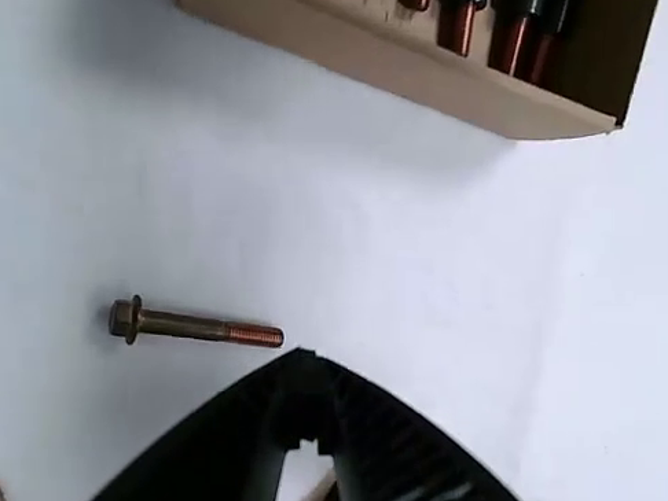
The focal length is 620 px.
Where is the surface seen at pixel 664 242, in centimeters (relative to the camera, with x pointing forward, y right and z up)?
(37.7, 20.2, 0.5)

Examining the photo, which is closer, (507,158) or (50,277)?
(50,277)

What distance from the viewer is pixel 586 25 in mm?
313

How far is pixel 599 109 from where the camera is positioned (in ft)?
0.946

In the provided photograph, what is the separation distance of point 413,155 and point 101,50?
14.8 cm

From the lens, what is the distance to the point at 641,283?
370 millimetres

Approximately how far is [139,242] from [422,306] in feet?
0.463

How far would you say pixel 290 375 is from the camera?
125mm

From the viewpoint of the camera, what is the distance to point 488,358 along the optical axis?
0.332 meters

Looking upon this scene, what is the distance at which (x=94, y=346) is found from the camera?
0.260 m

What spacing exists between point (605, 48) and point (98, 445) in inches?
11.46

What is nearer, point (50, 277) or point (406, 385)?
point (50, 277)

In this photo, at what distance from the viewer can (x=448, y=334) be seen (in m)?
0.322

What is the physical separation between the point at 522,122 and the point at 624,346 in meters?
0.163

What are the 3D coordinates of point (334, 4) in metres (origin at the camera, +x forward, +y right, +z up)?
(0.223, 0.000, 0.086)

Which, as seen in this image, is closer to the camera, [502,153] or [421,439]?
[421,439]

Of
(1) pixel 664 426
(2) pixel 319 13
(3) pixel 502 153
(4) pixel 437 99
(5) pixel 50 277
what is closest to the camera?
(2) pixel 319 13

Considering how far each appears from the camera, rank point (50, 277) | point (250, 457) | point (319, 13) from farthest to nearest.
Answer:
1. point (50, 277)
2. point (319, 13)
3. point (250, 457)

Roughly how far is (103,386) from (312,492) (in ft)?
0.363

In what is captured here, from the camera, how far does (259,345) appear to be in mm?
280

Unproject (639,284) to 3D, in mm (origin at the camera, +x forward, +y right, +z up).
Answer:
(370, 184, -21)

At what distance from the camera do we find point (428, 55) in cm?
23.7

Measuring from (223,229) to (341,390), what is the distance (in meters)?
0.169
